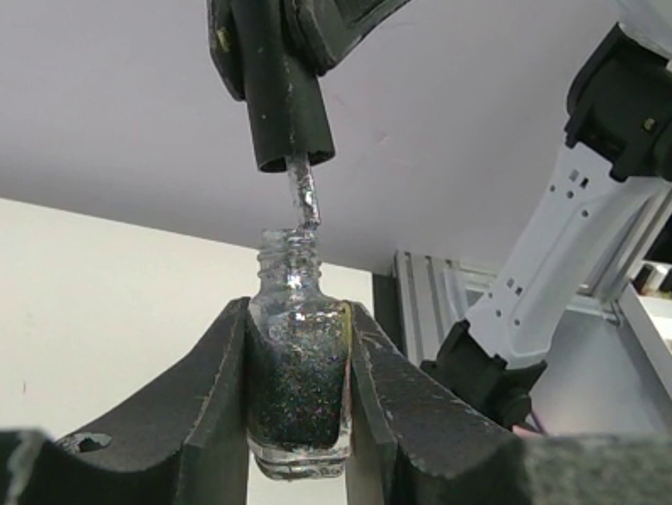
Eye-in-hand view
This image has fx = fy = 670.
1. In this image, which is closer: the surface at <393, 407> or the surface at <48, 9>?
the surface at <393, 407>
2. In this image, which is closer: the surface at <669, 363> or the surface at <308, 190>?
the surface at <308, 190>
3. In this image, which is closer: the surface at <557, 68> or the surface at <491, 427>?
the surface at <491, 427>
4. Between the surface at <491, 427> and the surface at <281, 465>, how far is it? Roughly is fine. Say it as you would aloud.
fifty-five millimetres
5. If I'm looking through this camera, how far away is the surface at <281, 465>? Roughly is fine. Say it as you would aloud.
one hundred twenty-six millimetres
